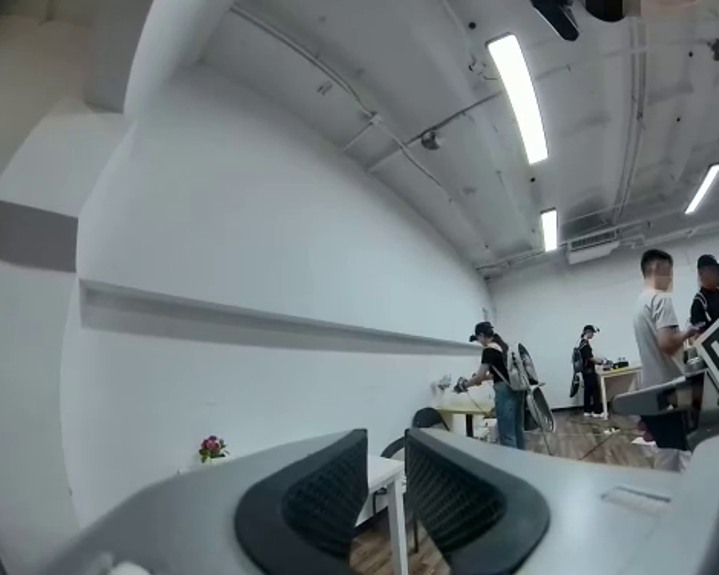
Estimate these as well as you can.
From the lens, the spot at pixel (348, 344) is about 1.63 m away.
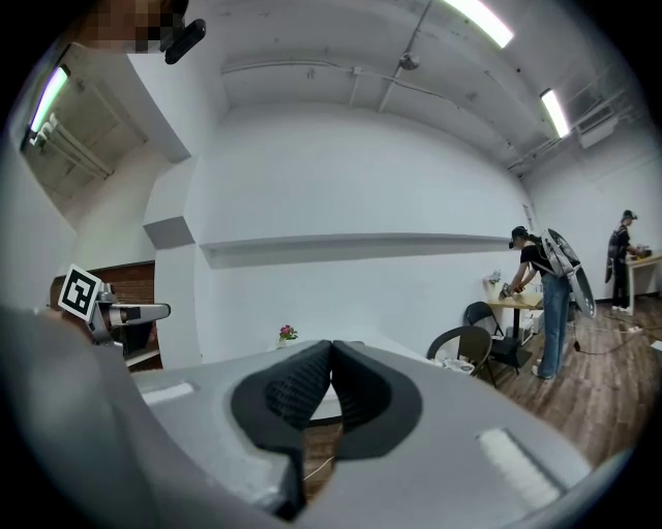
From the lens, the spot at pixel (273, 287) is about 1.07 m away.
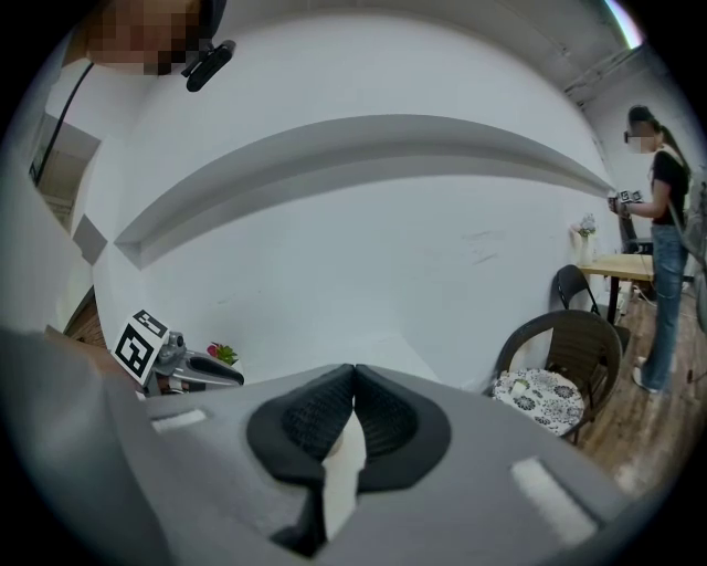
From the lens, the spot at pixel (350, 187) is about 0.55 m away.
